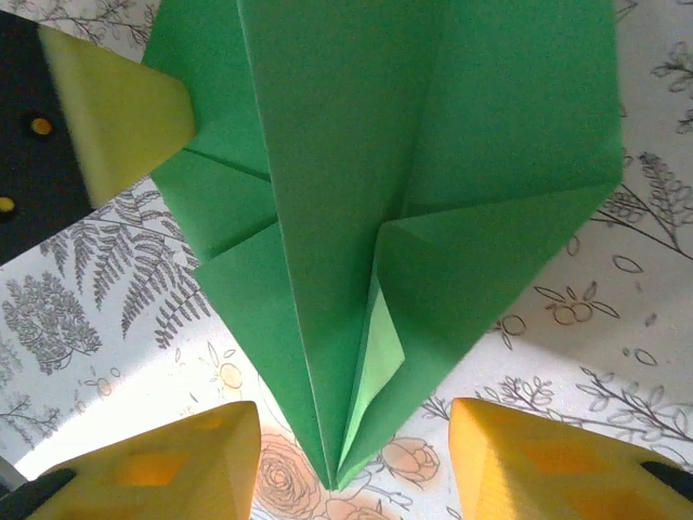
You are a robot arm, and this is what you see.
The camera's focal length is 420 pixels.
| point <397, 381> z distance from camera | 11.5 centimetres. |
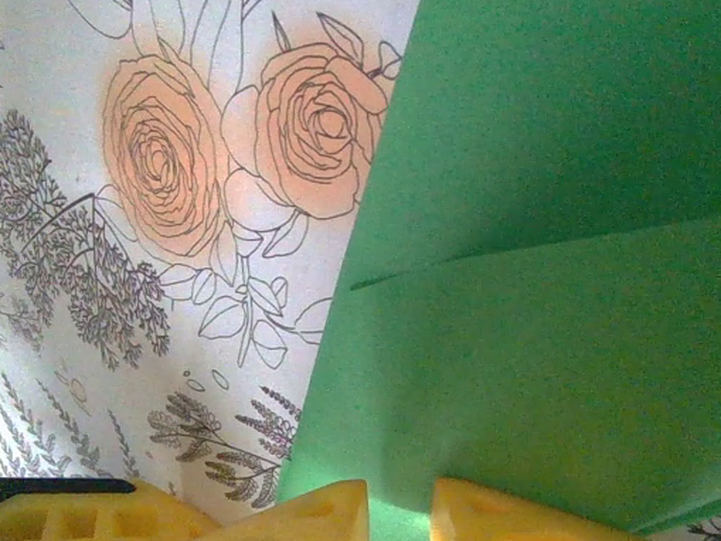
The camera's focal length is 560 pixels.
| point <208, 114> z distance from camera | 10.0 centimetres. |
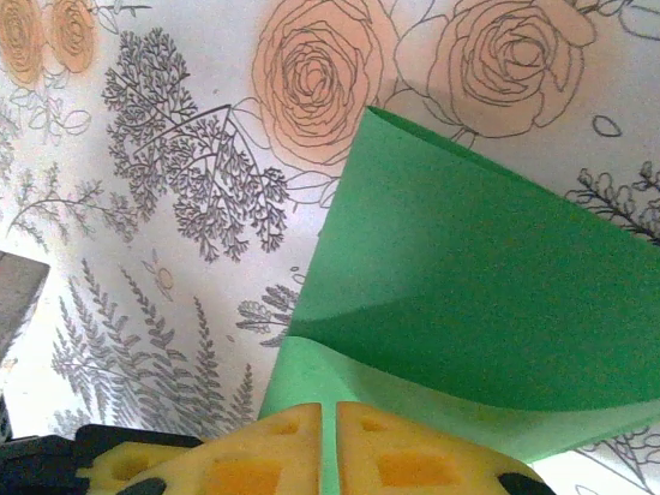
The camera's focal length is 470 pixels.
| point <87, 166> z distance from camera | 17.3 centimetres. |
